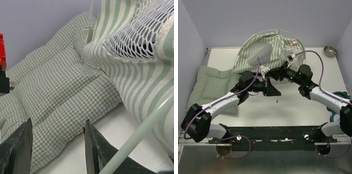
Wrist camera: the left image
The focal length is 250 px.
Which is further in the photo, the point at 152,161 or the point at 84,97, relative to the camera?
the point at 84,97

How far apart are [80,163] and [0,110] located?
0.822 ft

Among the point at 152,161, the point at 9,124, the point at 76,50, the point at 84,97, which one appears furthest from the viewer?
the point at 76,50

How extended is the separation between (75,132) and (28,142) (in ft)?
1.121

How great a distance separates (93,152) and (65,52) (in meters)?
0.522

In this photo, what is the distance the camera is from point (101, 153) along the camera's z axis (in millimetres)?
99

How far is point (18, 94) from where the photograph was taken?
0.605m

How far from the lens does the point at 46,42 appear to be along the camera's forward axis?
735 millimetres

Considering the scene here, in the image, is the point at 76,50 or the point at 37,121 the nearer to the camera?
the point at 37,121

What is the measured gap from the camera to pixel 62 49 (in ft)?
2.147

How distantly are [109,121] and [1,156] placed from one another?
39.7cm

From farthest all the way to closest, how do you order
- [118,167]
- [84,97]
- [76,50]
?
[76,50] > [84,97] > [118,167]

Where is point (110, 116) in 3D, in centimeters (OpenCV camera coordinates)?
(4.4, 5.8, 48.7)

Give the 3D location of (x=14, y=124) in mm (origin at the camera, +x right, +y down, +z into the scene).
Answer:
(-156, 81, 532)

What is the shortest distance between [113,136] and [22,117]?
0.681 ft

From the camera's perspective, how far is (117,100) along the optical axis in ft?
1.533

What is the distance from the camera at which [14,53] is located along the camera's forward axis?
0.702m

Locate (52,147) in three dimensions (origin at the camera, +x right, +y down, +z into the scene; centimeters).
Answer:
(-6.4, 11.3, 46.1)

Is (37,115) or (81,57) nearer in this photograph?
(37,115)

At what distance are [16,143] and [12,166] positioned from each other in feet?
0.056

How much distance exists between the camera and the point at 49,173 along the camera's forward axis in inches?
18.40

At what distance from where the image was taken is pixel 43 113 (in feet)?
1.699

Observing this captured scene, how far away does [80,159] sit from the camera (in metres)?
0.457
